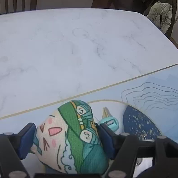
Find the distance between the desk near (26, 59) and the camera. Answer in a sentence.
The camera's distance to the desk near (26, 59) comes out to 0.328 metres.
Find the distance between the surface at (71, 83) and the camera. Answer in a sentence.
The camera's distance to the surface at (71, 83) comes out to 0.327 metres.
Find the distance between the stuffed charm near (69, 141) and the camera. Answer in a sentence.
The camera's distance to the stuffed charm near (69, 141) comes out to 0.125 metres.
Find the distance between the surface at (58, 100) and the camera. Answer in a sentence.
The camera's distance to the surface at (58, 100) comes out to 0.299 metres.
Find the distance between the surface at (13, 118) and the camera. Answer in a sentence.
The camera's distance to the surface at (13, 118) comes out to 0.255 metres.
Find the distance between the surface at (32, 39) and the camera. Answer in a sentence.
The camera's distance to the surface at (32, 39) comes out to 0.365 metres.
